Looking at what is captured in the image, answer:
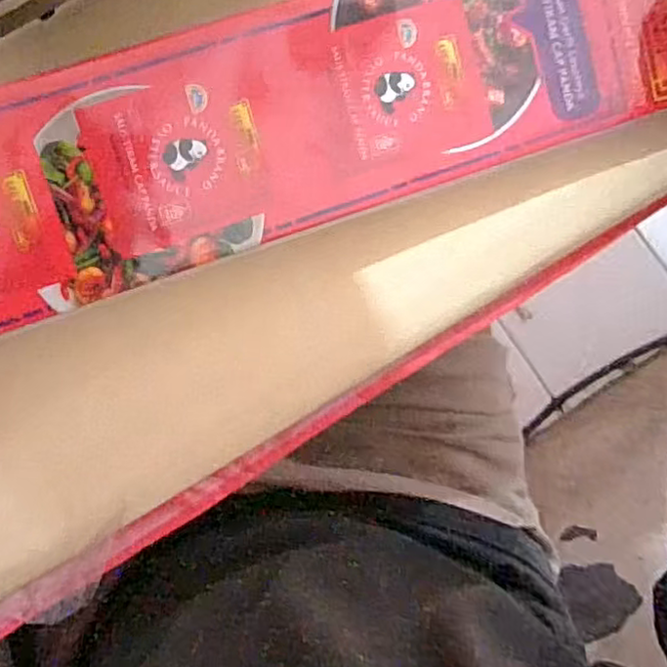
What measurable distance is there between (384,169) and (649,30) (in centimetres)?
15.5

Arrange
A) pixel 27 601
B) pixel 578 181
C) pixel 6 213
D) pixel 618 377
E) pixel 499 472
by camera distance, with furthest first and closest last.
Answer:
pixel 618 377 → pixel 499 472 → pixel 578 181 → pixel 27 601 → pixel 6 213

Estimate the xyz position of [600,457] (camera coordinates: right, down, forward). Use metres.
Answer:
(0.352, 0.155, 1.071)

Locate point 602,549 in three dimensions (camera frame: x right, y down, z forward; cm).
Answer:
(29.4, 23.6, 91.7)

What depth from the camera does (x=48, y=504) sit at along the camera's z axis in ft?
1.06

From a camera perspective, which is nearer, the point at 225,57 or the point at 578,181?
the point at 225,57

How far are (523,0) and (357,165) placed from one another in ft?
0.38

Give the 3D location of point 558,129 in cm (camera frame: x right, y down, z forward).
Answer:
(11.0, -10.7, 35.0)

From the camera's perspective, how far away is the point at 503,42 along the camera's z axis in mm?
325

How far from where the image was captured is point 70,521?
326mm

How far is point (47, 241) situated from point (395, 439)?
344 mm

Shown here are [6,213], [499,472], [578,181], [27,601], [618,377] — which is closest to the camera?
[6,213]

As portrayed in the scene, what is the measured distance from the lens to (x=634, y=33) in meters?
0.35

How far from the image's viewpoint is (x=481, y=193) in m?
0.35

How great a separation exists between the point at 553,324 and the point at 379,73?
3.256 ft

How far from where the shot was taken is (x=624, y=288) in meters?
1.18

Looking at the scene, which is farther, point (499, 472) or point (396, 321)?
point (499, 472)

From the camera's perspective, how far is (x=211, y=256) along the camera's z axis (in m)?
0.30

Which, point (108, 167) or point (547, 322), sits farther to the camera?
point (547, 322)

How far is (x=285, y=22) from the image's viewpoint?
0.28m

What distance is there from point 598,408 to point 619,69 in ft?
3.05

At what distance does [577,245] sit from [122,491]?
0.27 m

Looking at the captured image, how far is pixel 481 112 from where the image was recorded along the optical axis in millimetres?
330
